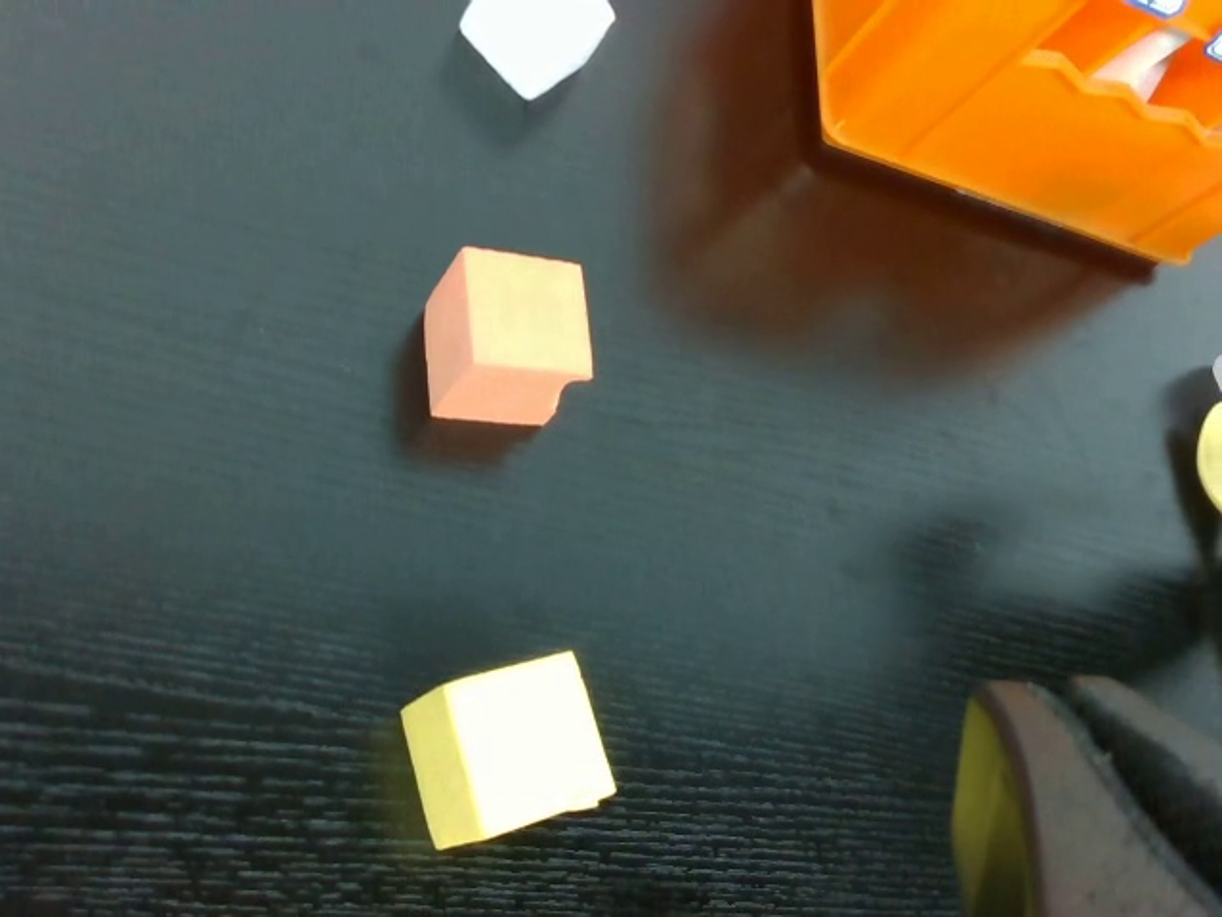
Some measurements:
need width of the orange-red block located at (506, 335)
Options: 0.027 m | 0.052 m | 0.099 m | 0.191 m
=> 0.052 m
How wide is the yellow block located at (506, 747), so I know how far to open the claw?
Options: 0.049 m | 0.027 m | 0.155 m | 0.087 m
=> 0.049 m
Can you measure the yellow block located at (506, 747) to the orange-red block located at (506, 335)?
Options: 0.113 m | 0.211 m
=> 0.113 m
